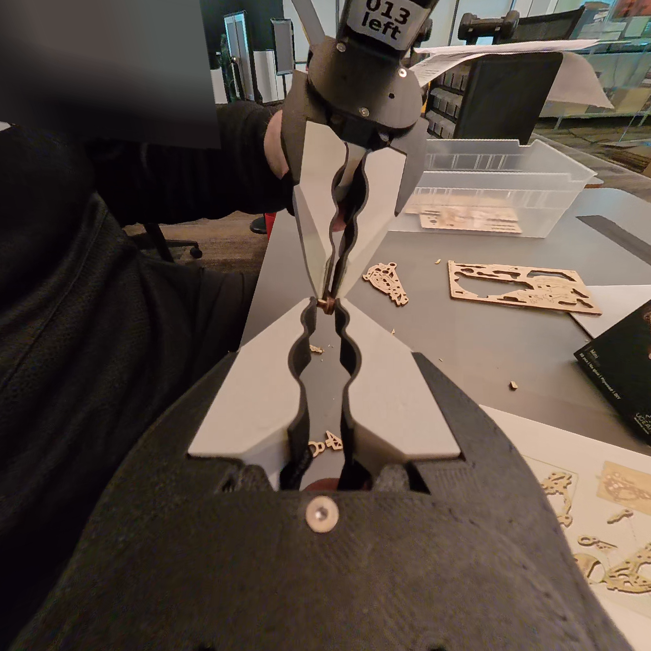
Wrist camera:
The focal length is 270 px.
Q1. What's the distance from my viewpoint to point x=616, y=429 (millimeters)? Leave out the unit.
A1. 231

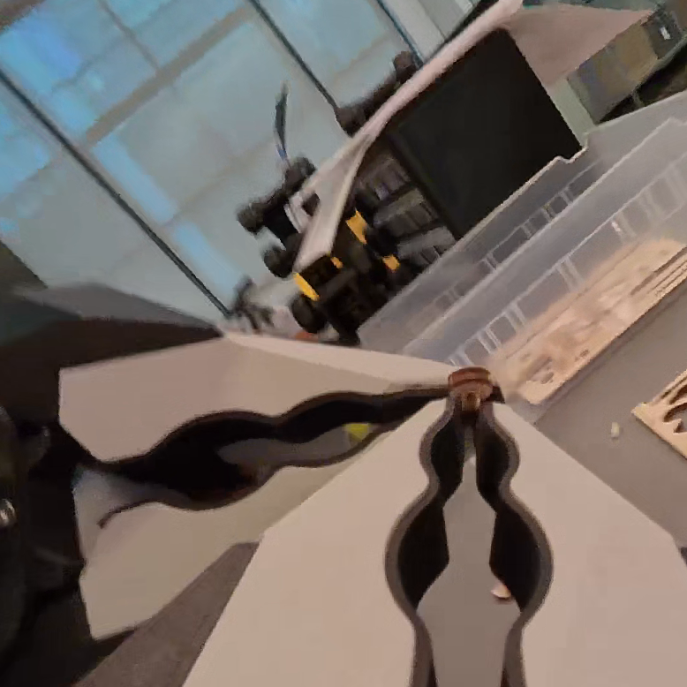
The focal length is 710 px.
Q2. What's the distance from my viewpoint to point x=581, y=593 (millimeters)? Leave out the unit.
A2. 79

